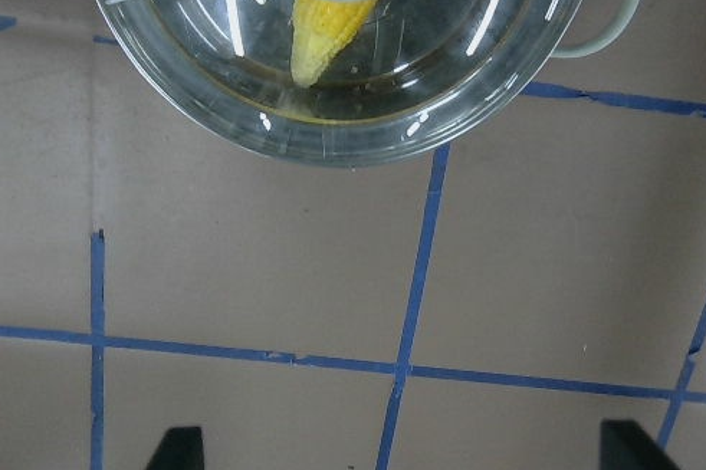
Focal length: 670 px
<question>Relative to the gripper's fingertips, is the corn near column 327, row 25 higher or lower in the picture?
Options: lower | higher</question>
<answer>higher</answer>
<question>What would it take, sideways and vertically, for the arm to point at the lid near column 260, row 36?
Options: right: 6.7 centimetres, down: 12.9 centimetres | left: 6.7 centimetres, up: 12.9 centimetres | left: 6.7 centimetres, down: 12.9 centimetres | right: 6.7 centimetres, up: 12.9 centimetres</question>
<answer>left: 6.7 centimetres, up: 12.9 centimetres</answer>
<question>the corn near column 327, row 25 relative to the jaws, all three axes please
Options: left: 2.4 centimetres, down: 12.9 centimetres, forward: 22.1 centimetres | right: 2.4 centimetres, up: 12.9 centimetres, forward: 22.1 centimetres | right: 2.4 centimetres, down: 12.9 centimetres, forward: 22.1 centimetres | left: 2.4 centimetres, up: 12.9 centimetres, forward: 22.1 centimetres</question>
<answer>left: 2.4 centimetres, up: 12.9 centimetres, forward: 22.1 centimetres</answer>
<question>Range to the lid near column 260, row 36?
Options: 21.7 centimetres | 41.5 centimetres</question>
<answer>41.5 centimetres</answer>
